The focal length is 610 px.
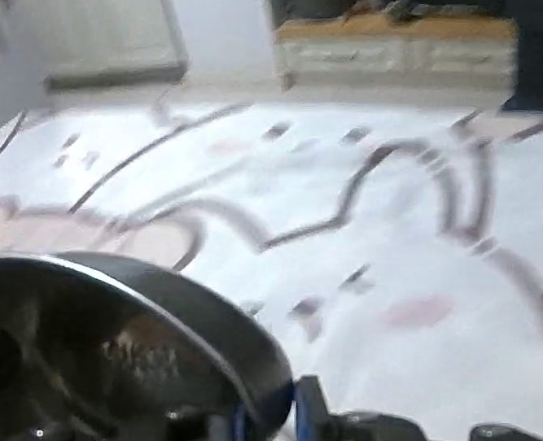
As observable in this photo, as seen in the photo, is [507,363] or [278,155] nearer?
[507,363]

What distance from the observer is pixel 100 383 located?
0.574 ft

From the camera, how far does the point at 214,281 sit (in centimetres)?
48.5

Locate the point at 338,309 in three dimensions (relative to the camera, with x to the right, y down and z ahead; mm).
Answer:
(48, 64, 433)

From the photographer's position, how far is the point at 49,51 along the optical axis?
110.69 inches

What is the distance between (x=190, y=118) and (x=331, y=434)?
0.650m

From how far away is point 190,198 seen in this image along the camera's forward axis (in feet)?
1.915

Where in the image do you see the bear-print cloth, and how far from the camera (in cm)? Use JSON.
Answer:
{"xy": [517, 285], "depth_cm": 41.4}

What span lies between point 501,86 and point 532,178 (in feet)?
5.752

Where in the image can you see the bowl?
(110,350)

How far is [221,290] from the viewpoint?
1.557 ft

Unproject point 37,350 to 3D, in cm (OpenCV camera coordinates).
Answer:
(-7.2, 4.0, 17.5)

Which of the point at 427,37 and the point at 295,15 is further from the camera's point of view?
the point at 295,15

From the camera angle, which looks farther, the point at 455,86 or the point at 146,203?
the point at 455,86

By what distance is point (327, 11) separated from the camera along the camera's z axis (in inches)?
87.03

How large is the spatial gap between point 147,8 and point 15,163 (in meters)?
1.914

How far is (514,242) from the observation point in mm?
448

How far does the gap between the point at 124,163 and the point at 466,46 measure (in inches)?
67.49

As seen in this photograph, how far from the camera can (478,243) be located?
45.5 cm
